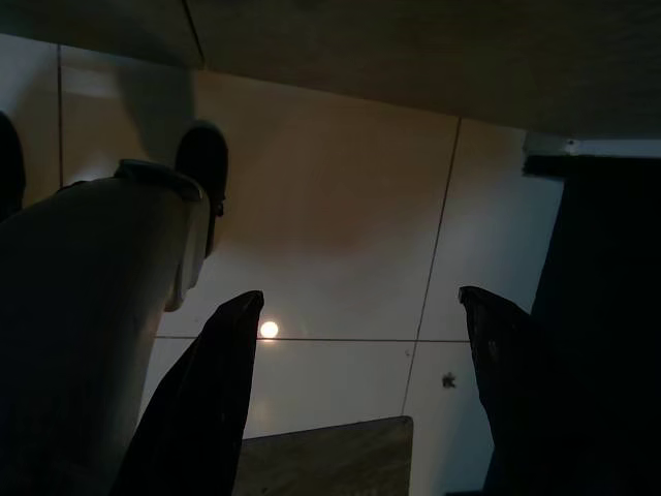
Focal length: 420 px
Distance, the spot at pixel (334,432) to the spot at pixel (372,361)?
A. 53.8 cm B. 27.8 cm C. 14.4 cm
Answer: C.
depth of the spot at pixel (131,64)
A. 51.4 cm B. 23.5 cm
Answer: A.
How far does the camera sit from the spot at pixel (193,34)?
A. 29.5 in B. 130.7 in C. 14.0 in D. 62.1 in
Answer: C.
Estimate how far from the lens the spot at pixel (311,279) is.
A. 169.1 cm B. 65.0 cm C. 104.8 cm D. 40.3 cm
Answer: B.
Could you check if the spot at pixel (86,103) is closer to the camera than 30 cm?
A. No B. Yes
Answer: A.
